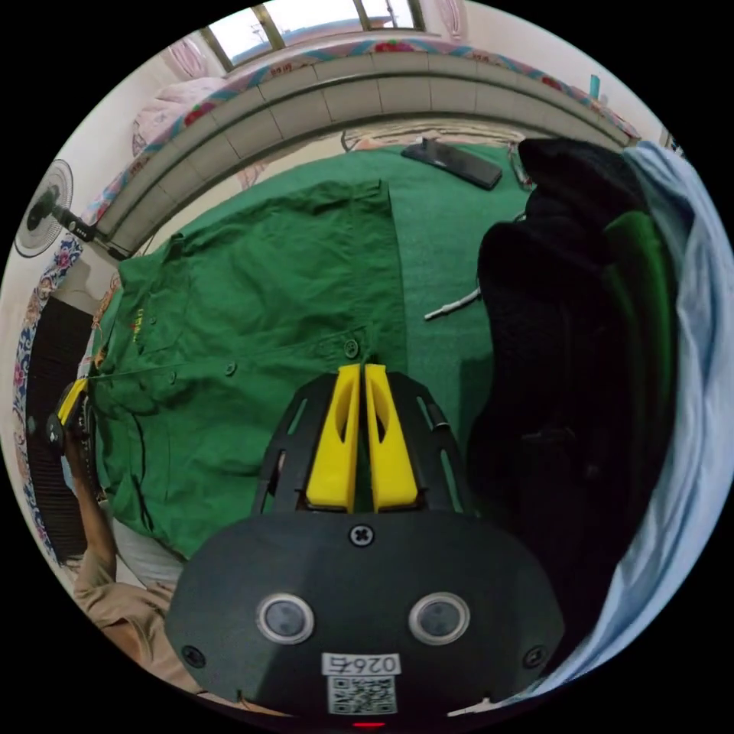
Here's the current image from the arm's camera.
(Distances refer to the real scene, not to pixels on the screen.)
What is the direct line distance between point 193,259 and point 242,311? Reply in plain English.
It's about 35.9 cm.

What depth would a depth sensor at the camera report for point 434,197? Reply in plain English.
Somewhere near 39.0 cm.

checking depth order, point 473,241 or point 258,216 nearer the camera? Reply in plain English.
Point 473,241 is nearer the lens.

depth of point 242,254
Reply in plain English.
Maybe 42.5 cm.

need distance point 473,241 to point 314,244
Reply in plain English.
Approximately 32.1 cm.

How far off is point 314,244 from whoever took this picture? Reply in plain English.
The camera is 38.7 cm from point 314,244.

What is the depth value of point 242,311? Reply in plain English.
39.0 cm or so.

